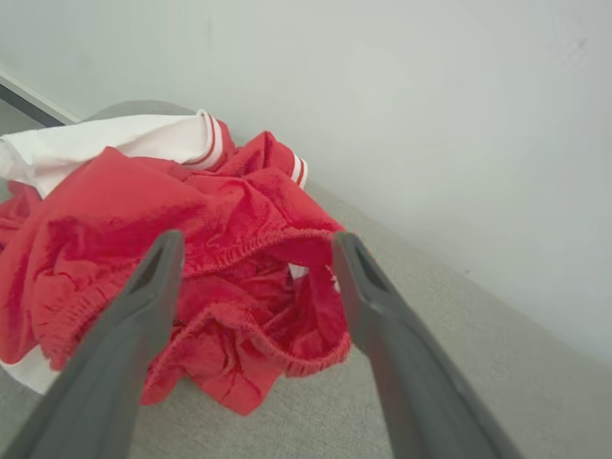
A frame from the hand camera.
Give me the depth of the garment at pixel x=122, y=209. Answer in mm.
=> 173
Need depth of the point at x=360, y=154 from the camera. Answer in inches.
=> 22.7
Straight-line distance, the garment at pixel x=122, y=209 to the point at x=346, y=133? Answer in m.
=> 0.436
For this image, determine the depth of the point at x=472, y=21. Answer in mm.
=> 457
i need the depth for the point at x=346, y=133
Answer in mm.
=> 562
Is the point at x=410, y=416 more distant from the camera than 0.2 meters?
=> no
